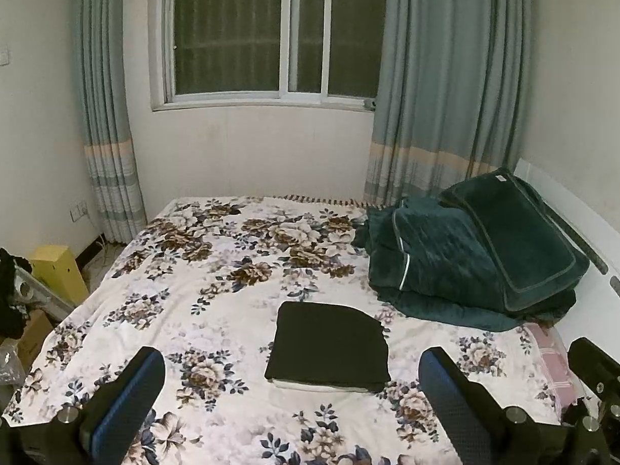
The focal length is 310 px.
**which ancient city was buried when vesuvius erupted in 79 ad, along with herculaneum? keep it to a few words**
pompeii

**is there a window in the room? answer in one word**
yes

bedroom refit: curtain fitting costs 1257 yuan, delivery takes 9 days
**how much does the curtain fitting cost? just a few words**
1257 yuan

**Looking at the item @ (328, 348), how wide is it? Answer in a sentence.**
From the image, the width of the item @ (328, 348) is estimated at 31cm.

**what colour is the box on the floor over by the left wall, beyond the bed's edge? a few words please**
yellow

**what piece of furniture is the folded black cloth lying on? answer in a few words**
on the bed

